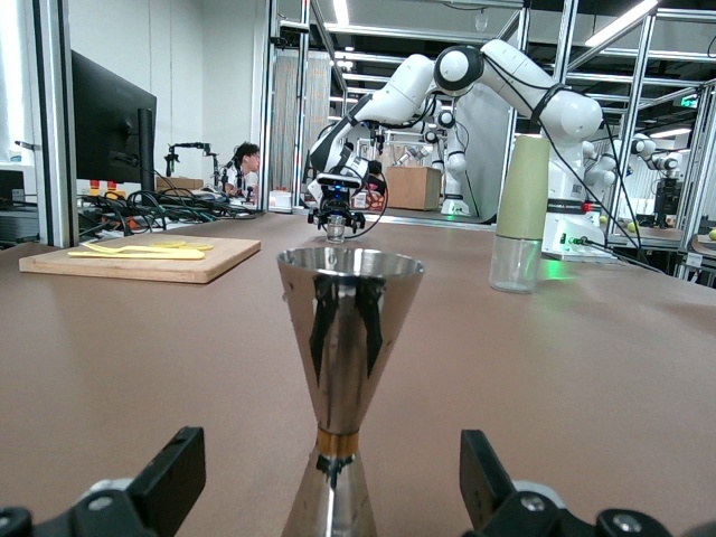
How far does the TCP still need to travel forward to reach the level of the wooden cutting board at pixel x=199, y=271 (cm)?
40.1 centimetres
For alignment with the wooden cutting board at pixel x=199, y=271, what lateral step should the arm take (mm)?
201 millimetres to the left
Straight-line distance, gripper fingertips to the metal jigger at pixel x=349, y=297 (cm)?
7.3 centimetres
